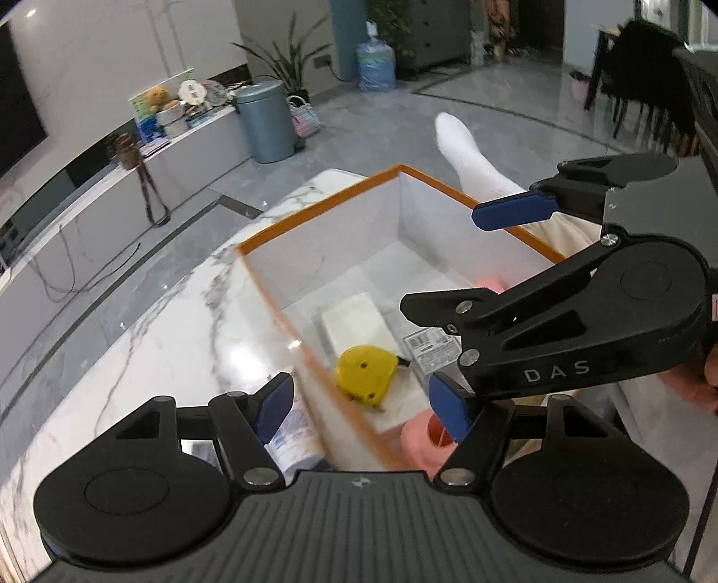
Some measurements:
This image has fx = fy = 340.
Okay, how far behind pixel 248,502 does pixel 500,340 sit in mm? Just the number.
46
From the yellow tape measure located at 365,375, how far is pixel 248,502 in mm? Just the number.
229
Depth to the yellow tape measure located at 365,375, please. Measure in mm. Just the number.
278
